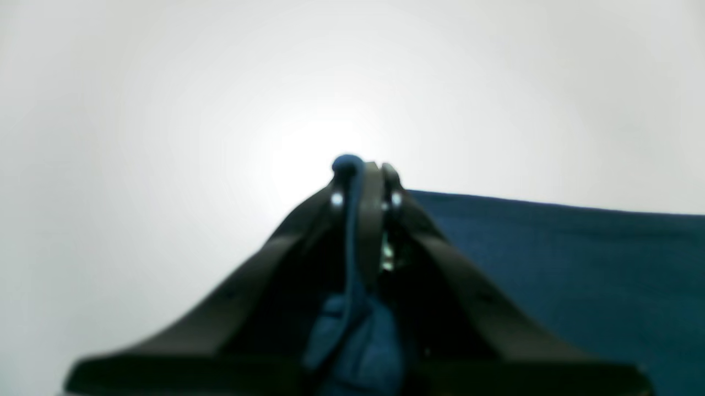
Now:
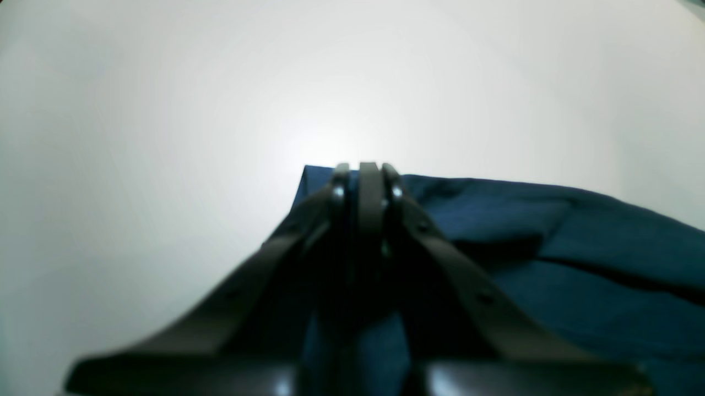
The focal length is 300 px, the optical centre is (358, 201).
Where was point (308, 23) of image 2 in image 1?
[213, 128]
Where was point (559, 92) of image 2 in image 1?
out of view
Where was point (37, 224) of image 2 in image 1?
out of view
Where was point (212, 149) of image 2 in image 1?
out of view
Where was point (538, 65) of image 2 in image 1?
[681, 145]
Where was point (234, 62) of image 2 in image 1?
[66, 270]
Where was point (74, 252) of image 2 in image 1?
out of view
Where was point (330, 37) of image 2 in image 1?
[262, 156]
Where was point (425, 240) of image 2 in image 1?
on the gripper
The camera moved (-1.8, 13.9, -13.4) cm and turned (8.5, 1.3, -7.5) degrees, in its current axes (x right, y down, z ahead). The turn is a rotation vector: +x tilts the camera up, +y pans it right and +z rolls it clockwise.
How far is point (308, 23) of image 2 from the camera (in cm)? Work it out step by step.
In image 1: (213, 128)
Lens distortion: small
With the camera's turn undone = (213, 128) rotated by (-8.5, -1.3, 7.5) degrees = (217, 155)
Shift in y = 155 - 23 = 132 px
Pixels from centre = 155 - 201 = -46 px
Depth = (focal length * move down - pixels from centre * move ahead) / shift = (300 * 13.9 - (-46) * (-13.4)) / 132 = (4170 - 616.4) / 132 = 3553.6 / 132 = 26.9 cm
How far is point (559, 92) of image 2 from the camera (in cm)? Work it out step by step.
In image 1: out of view, so can't triangulate
Depth: about 26.3 cm
